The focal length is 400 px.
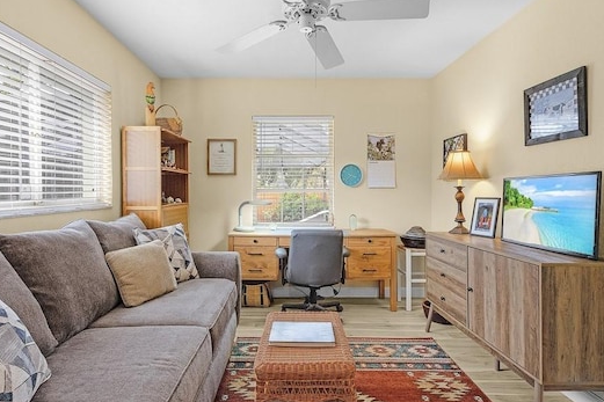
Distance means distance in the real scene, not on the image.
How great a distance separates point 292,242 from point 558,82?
2.26m

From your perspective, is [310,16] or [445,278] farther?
[445,278]

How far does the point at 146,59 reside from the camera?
3833 millimetres

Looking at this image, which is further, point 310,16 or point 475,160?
point 475,160

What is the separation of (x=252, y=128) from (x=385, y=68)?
158 centimetres

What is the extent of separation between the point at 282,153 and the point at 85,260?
9.12 feet

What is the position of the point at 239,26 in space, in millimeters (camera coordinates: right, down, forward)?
(-481, -1343, 3044)

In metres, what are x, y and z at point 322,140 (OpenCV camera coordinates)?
(0.24, -0.69, 4.55)

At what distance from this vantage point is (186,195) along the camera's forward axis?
4.30 m

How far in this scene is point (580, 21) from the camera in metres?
2.25

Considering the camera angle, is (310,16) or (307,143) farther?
(307,143)

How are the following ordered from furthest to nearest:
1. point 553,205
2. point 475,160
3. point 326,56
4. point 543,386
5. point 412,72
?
point 412,72, point 475,160, point 326,56, point 553,205, point 543,386

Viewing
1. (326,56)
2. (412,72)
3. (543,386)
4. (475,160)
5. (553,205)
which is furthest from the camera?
(412,72)

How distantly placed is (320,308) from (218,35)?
260cm

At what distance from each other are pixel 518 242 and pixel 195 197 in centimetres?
327

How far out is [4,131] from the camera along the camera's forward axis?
80.9 inches

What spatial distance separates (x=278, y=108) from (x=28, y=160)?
270 cm

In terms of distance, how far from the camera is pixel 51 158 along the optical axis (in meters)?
2.51

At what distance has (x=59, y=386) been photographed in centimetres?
131

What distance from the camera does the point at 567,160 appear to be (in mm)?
2365

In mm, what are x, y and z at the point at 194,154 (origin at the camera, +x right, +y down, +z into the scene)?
(-1222, -524, 4474)

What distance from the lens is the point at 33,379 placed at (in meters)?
1.24

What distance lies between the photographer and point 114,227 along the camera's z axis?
8.63 feet
